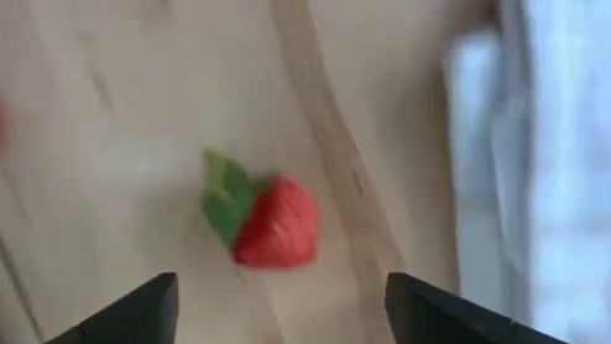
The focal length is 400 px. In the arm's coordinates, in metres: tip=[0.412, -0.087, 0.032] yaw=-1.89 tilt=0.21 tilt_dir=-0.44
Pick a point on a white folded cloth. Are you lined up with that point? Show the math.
White folded cloth: at (567, 161)
Spot straight below the gripper: (286, 270)
Error right in the image ≈ 0.086 m
Error up in the image ≈ 0.035 m
Image right, in the arm's axes = (cos(yaw), sin(yaw)) = (cos(-1.89), sin(-1.89)) = (-0.314, -0.949)
Image up, in the arm's axes = (-sin(yaw), cos(yaw)) = (0.949, -0.314)
Move = error right * image right + error up * image up = 0.086 * (-0.314, -0.949) + 0.035 * (0.949, -0.314) = (0.006, -0.093) m
Target = tip + move = (0.412, -0.087) + (0.006, -0.093) = (0.418, -0.180) m
Distance to move = sqrt(0.006^2 + (-0.093)^2) = 0.093 m
Lined up (within 0.02 m)? 0.093 >= 0.02, so no
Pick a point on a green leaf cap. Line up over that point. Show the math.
Green leaf cap: at (229, 208)
Spot straight below the gripper: (286, 270)
Error right in the image ≈ -0.019 m
Error up in the image ≈ 0.018 m
Image right, in the arm's axes = (cos(yaw), sin(yaw)) = (cos(-1.89), sin(-1.89)) = (-0.314, -0.949)
Image up, in the arm's axes = (-sin(yaw), cos(yaw)) = (0.949, -0.314)
Move = error right * image right + error up * image up = -0.019 * (-0.314, -0.949) + 0.018 * (0.949, -0.314) = (0.023, 0.012) m
Target = tip + move = (0.412, -0.087) + (0.023, 0.012) = (0.435, -0.075) m
Distance to move = sqrt(0.023^2 + 0.012^2) = 0.026 m
Already lined up (within 0.02 m)? 0.026 >= 0.02, so no
